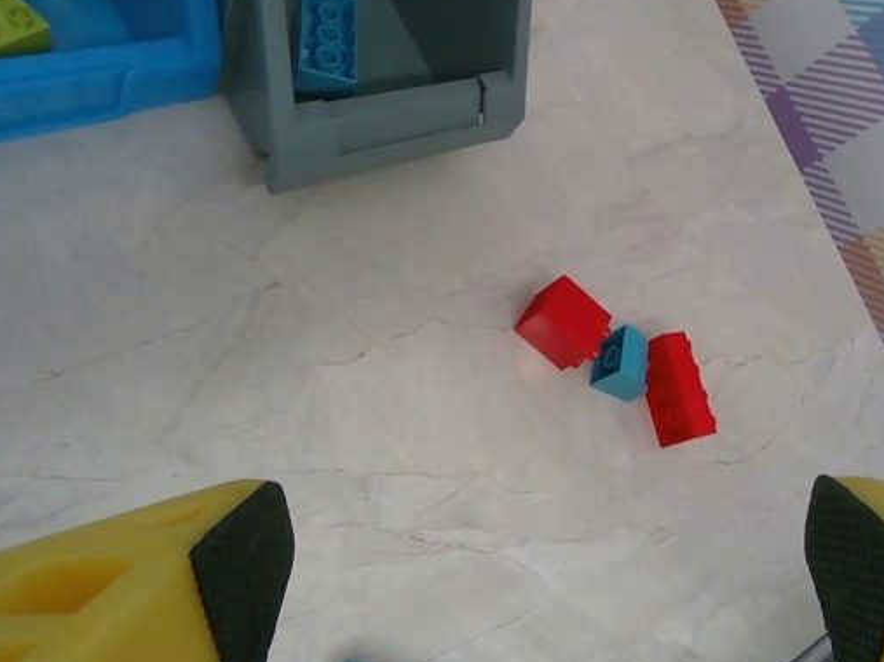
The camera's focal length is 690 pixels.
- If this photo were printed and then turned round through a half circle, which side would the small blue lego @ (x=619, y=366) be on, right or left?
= left
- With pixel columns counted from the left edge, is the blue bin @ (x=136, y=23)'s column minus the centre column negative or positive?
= negative
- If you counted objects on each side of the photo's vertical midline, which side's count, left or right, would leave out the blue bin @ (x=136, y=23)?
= right
